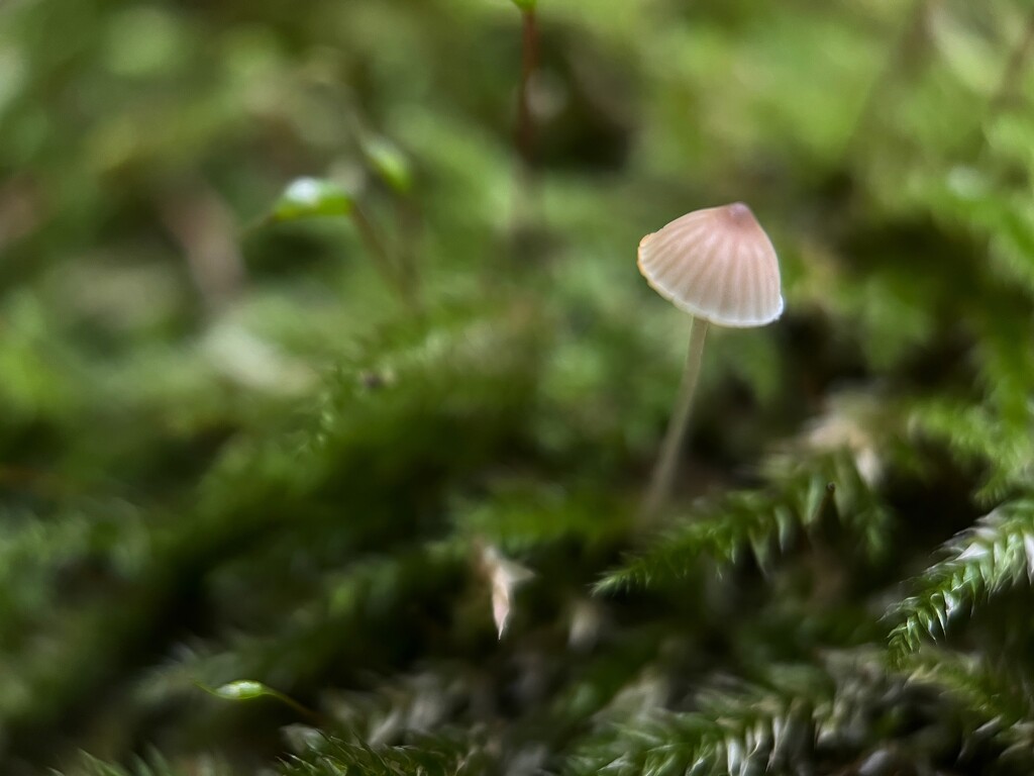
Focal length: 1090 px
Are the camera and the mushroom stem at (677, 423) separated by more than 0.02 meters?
yes
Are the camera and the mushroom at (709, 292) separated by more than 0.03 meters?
yes
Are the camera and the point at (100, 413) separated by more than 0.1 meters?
no
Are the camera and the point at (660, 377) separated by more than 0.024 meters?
yes
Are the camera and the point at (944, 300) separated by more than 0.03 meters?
yes
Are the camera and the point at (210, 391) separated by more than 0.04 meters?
yes
